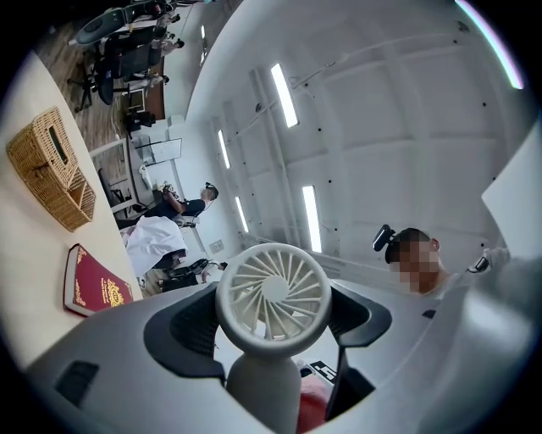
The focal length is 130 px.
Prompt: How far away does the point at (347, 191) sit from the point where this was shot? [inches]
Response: The point at (347, 191) sits about 91.1in away.

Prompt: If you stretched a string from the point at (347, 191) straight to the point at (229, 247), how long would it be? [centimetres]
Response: Around 466.9cm, point to point.

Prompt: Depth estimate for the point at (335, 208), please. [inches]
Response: It's roughly 103.1in from the lens.

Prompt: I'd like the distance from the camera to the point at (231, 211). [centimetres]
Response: 509.2cm, roughly.

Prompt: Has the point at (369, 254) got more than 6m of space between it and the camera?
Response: no

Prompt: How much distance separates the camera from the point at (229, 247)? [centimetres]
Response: The depth is 515.2cm.

